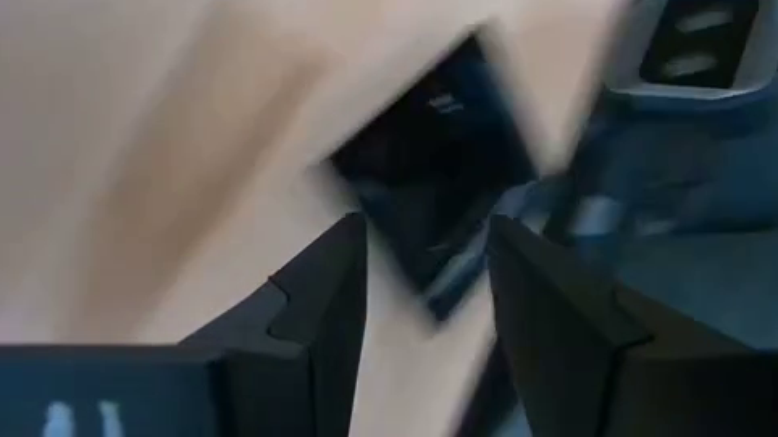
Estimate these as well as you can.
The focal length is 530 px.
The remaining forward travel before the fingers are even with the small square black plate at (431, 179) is 4.6cm.
